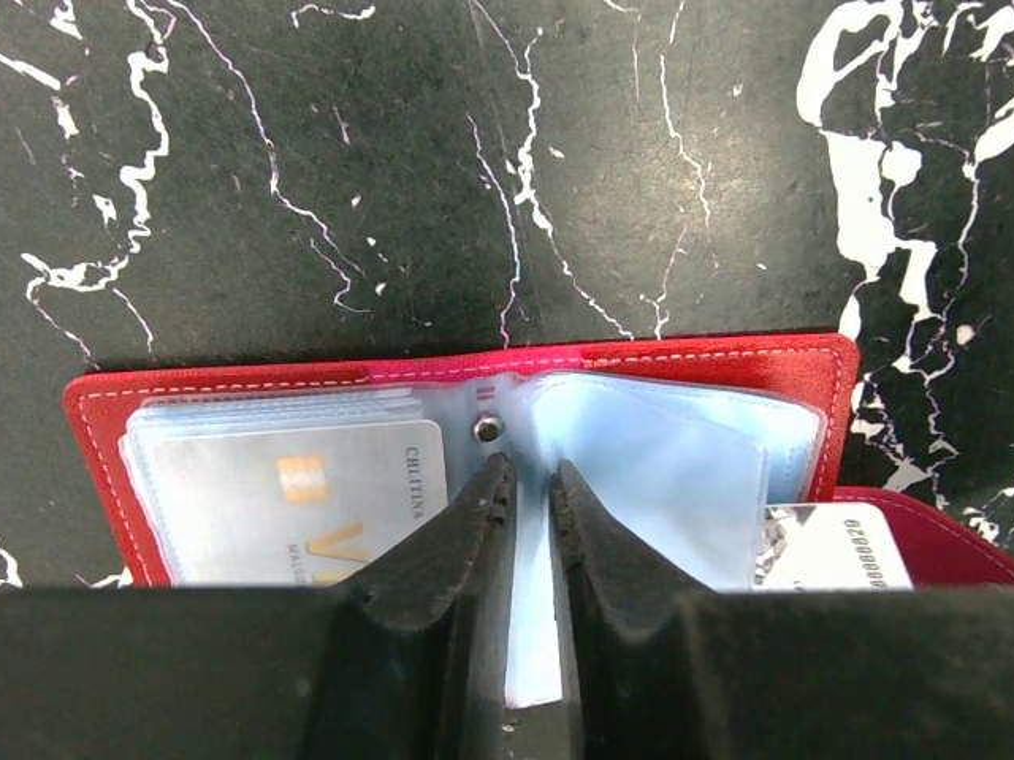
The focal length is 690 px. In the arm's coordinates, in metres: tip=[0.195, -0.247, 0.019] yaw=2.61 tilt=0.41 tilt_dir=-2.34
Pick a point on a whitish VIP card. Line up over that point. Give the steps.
Whitish VIP card: at (279, 505)
Spot straight below the gripper: (529, 467)
Offset right in the picture ≈ -0.052 m
Offset up in the picture ≈ -0.004 m
Picture right, in the arm's axes = (cos(yaw), sin(yaw)) = (cos(2.61), sin(2.61)) = (-0.862, 0.507)
Picture up, in the arm's axes = (-sin(yaw), cos(yaw)) = (-0.507, -0.862)
Move = offset right * picture right + offset up * picture up = -0.052 * (-0.862, 0.507) + (-0.004) * (-0.507, -0.862) = (0.047, -0.023) m
Goal = tip + move = (0.195, -0.247) + (0.047, -0.023) = (0.242, -0.270) m
Distance to move = sqrt(0.047^2 + (-0.023)^2) = 0.052 m
Lined up to begin with (within 0.02 m)? 0.052 >= 0.02, so no
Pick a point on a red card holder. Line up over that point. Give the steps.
Red card holder: at (797, 368)
Spot straight below the gripper: (529, 467)
Offset right in the picture ≈ 0.057 m
Offset up in the picture ≈ 0.021 m
Picture right, in the arm's axes = (cos(yaw), sin(yaw)) = (cos(2.61), sin(2.61)) = (-0.862, 0.507)
Picture up, in the arm's axes = (-sin(yaw), cos(yaw)) = (-0.507, -0.862)
Move = offset right * picture right + offset up * picture up = 0.057 * (-0.862, 0.507) + 0.021 * (-0.507, -0.862) = (-0.060, 0.011) m
Goal = tip + move = (0.195, -0.247) + (-0.060, 0.011) = (0.135, -0.236) m
Distance to move = sqrt((-0.060)^2 + 0.011^2) = 0.061 m
Lined up to begin with (within 0.02 m)? 0.061 >= 0.02, so no
